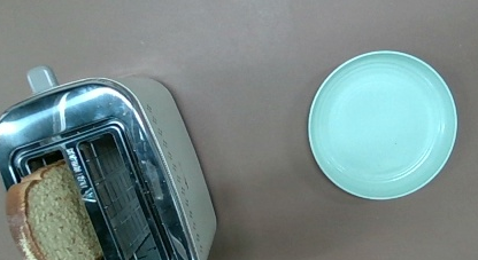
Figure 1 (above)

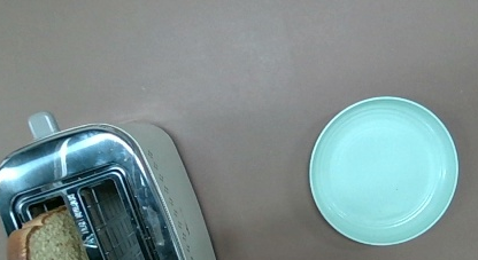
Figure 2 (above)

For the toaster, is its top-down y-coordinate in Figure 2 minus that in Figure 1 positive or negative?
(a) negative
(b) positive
b
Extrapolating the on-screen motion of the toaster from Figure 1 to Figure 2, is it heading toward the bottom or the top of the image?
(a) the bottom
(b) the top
a
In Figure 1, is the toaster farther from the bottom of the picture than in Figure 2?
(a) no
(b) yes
b
